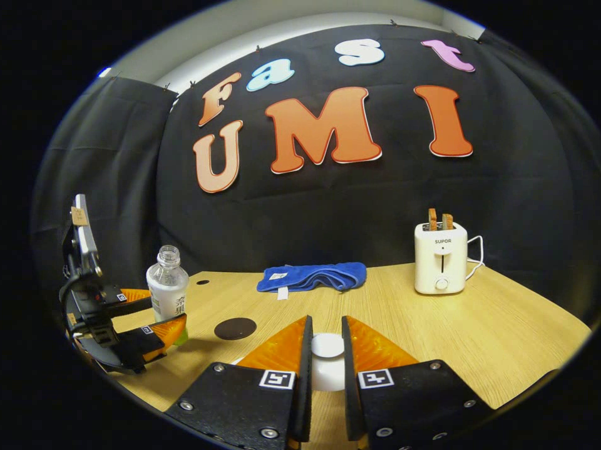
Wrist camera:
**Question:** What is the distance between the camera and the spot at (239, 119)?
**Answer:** 67.8 centimetres

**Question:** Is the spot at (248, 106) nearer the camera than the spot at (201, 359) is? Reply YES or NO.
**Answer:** NO

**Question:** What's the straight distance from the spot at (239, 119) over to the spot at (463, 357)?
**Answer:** 98.3 centimetres

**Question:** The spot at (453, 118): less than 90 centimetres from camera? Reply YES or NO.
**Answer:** YES

